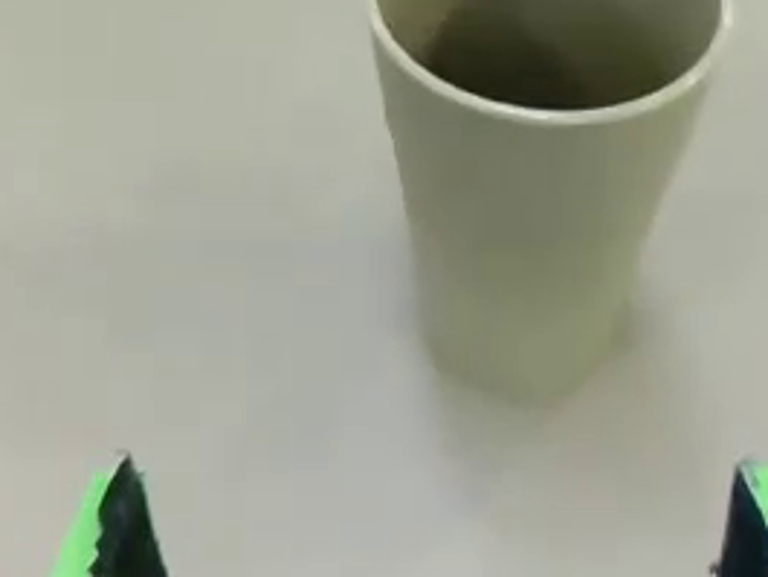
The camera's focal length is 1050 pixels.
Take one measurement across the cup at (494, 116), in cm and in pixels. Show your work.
True size ≈ 7.4 cm
Opposite edges: (380, 76), (670, 178)
Size in the image = √((670 - 380)² + (178 - 76)²) = 307 px
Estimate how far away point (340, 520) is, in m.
0.323
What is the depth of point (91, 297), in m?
0.371
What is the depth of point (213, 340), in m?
0.361
